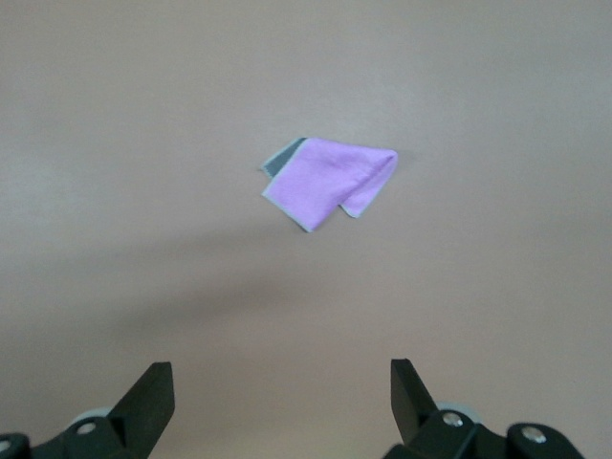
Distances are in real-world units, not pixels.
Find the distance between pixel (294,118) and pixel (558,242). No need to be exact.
around 19 inches

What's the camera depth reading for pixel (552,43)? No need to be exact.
around 23 inches

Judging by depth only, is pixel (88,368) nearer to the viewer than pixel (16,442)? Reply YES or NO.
NO

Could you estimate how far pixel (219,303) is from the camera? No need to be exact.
around 24 inches

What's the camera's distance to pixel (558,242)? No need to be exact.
around 25 inches

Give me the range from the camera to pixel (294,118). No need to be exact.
around 23 inches

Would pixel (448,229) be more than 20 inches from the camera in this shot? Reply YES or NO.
YES

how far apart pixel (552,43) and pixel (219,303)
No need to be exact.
around 26 inches

